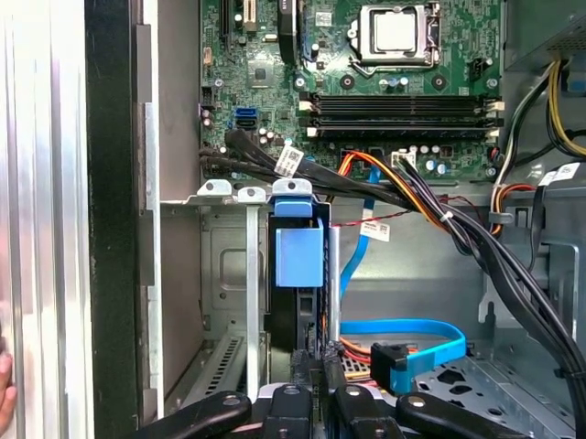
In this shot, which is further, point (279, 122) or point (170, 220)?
point (279, 122)

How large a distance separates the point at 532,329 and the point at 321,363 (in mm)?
124

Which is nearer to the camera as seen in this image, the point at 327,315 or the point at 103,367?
the point at 103,367

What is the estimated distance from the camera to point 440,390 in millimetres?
252

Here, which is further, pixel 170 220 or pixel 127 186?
pixel 170 220

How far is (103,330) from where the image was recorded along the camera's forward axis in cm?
14.6

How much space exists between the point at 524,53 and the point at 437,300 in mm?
210

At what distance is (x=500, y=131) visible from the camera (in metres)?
0.299

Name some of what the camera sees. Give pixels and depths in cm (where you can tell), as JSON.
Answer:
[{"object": "disk", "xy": [295, 302], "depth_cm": 16.7}, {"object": "blue data cable", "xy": [404, 329]}]

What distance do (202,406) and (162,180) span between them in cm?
14.4

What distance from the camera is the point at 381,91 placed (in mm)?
294

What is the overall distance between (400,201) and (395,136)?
0.067 metres

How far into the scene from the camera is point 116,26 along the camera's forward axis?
141 millimetres

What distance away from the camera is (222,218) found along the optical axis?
316mm

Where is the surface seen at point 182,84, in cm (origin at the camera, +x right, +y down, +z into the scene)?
(-7.6, -9.8, 25.3)

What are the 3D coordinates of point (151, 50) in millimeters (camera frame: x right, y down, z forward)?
(-58, -71, 148)

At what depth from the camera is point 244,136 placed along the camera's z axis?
244 millimetres

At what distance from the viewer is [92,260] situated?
5.70 inches
